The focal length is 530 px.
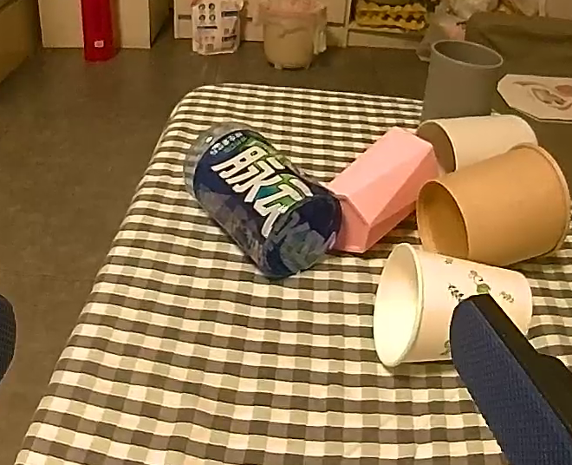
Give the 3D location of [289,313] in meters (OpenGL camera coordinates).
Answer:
(0.003, -0.053, -0.346)

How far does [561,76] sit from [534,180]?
106.4 centimetres

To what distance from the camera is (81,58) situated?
73.55 inches

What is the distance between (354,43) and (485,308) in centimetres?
214.9

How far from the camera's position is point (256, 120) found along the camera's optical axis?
0.542m

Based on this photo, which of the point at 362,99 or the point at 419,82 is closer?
the point at 362,99

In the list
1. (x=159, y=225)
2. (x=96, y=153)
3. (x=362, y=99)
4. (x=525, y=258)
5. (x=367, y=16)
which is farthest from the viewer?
(x=367, y=16)

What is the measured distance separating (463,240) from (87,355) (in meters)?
0.266

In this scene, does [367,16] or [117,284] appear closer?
[117,284]

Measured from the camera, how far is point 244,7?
1.967m

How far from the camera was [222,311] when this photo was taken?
341mm

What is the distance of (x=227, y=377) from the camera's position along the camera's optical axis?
0.991 ft

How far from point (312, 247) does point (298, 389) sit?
103mm

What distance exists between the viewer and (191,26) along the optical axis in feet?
6.238

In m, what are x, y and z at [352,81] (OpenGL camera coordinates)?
(0.242, 0.531, -1.839)

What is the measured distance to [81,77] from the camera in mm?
1736

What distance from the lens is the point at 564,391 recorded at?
81 mm

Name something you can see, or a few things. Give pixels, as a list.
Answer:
- white printed cup (451,305)
